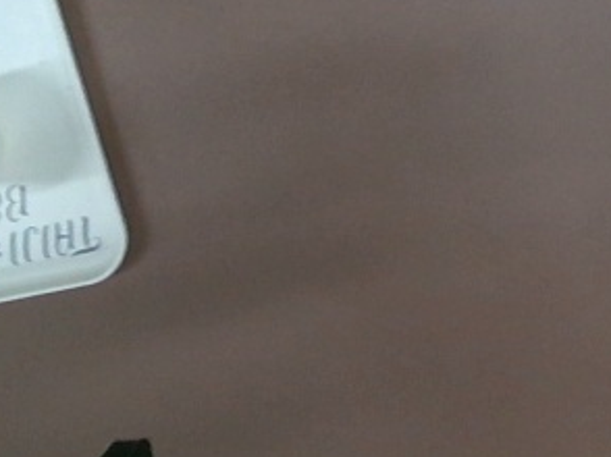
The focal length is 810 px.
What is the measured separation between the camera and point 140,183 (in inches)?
21.48

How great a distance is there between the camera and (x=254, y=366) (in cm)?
57.2

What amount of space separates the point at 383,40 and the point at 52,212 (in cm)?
24.4

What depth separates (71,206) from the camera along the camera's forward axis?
55.6 centimetres

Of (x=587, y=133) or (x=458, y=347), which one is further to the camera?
(x=458, y=347)

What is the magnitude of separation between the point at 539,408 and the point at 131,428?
284 mm

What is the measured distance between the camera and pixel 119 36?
1.700 ft

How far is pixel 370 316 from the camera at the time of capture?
1.792 ft

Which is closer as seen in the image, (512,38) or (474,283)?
(512,38)

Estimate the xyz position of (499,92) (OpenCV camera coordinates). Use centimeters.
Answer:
(12.1, -8.5, 48.6)

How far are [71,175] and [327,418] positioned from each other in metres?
0.235

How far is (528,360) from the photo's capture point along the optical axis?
536 mm

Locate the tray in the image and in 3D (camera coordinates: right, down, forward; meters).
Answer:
(5, 256), at (-0.195, 0.017, 0.575)

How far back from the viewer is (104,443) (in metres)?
0.609

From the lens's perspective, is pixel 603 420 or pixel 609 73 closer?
pixel 609 73

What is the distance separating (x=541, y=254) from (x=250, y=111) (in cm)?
20.9

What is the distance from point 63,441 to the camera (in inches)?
24.17

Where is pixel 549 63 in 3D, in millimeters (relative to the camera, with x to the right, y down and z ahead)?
(150, -102, 475)
